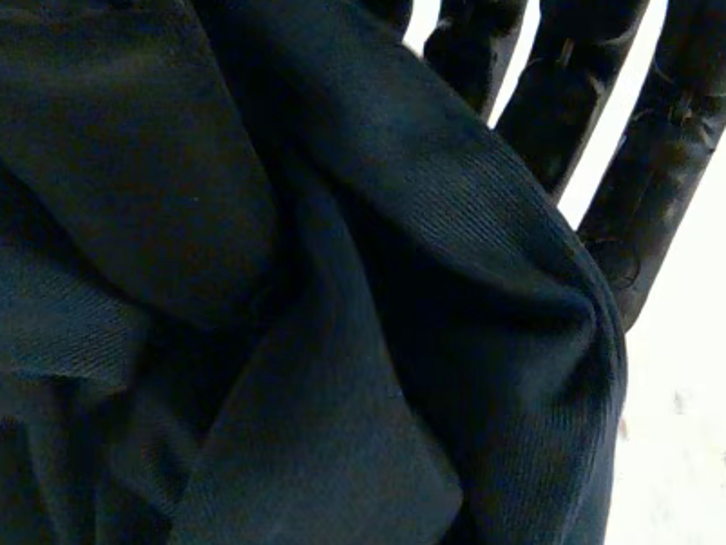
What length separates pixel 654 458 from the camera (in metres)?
0.479

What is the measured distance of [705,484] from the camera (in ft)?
1.540

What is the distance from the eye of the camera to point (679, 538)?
18.56 inches

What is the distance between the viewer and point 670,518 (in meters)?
0.474

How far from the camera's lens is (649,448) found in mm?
480

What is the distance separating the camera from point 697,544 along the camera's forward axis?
18.44 inches
